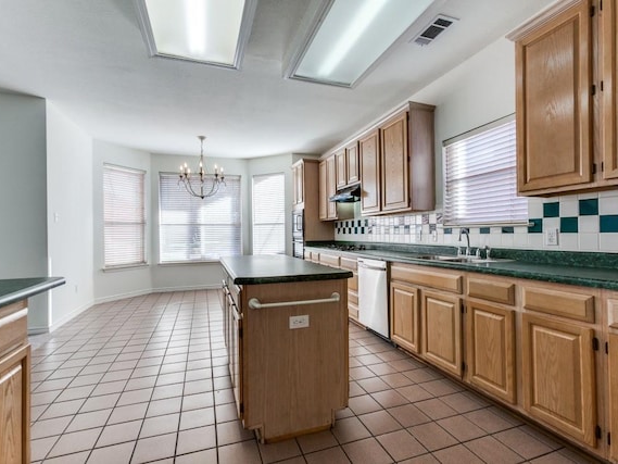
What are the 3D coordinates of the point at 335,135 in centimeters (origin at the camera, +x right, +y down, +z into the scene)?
(43, -158, 521)

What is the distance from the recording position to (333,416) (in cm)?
190

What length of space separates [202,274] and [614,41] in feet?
21.0

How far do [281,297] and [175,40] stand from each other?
2177mm

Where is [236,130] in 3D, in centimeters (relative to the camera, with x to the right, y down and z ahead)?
(-110, -154, 489)

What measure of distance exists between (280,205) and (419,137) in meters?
3.61

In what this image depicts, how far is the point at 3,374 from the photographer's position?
3.73ft

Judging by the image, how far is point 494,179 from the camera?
2.74m

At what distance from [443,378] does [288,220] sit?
440 centimetres

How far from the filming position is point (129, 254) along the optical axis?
588 centimetres

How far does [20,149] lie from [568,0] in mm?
5052

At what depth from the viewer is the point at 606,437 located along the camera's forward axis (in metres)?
1.44

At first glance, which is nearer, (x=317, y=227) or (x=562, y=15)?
(x=562, y=15)

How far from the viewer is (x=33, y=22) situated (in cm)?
235

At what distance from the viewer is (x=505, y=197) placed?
263 cm

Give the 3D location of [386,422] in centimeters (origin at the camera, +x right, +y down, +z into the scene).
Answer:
(47, 116, 194)

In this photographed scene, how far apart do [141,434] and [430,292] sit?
2156 millimetres

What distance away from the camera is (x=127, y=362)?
2.93 meters

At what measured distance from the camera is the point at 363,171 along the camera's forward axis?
4.23 meters

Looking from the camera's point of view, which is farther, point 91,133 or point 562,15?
point 91,133

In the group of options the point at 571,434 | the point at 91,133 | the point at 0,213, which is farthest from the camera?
the point at 91,133

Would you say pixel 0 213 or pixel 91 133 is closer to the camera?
pixel 0 213

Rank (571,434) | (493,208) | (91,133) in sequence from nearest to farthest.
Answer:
1. (571,434)
2. (493,208)
3. (91,133)
